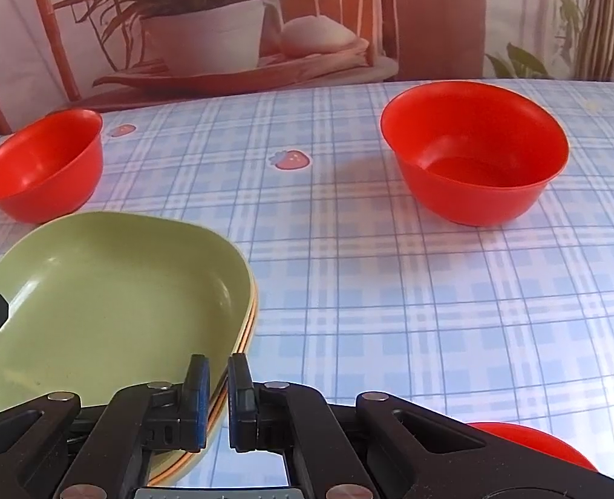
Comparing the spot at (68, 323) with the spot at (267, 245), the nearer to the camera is the spot at (68, 323).
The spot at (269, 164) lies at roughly 13 inches from the camera.
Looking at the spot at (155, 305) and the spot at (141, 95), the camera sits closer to the spot at (155, 305).
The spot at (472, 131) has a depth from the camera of 12 inches.
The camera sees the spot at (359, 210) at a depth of 11 inches.
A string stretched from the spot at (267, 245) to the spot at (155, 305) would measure 4 inches.
